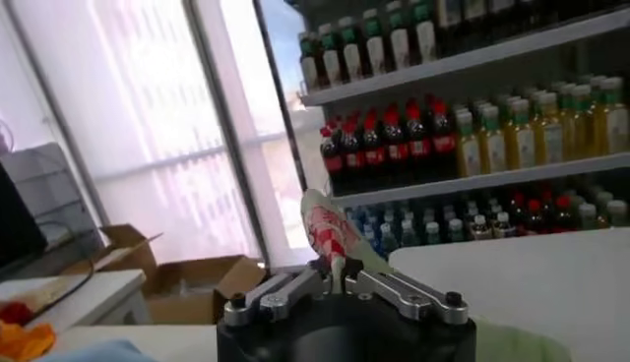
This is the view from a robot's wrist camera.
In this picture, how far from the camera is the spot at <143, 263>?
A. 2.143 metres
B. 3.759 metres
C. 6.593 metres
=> A
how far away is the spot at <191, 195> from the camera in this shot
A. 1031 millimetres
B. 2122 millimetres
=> B
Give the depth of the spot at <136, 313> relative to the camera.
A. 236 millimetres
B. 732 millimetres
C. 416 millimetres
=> B
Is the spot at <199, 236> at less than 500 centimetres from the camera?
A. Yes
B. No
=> A
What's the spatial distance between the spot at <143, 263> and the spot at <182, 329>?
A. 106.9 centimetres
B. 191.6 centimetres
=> B
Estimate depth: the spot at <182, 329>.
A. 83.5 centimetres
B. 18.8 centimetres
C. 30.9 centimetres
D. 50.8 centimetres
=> D
